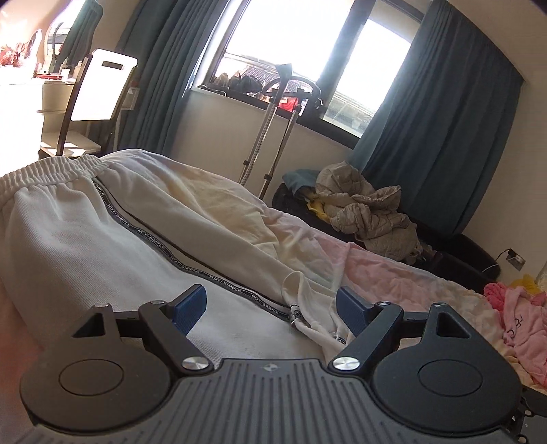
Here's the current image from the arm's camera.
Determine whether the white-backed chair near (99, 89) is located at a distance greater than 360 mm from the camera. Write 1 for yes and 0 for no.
1

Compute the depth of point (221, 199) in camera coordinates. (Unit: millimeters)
roughly 459 mm

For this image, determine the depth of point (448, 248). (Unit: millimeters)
roughly 1765 mm

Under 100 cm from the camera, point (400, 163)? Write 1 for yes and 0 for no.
0

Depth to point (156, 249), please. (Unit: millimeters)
roughly 271 mm

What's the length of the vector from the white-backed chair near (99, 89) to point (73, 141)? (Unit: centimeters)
roughly 39.3 cm

